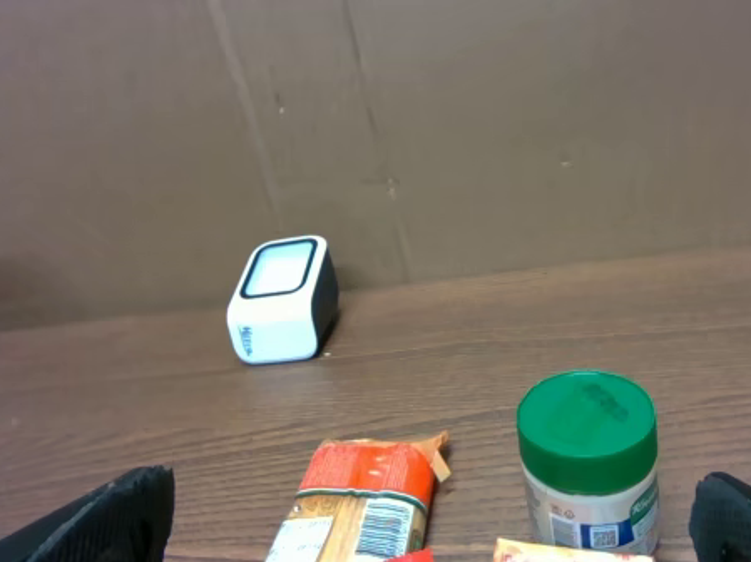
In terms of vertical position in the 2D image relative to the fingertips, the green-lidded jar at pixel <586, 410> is further up.
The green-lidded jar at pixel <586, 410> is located 7in from the end effector's fingertips.
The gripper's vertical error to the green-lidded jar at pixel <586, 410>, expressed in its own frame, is 3in down.
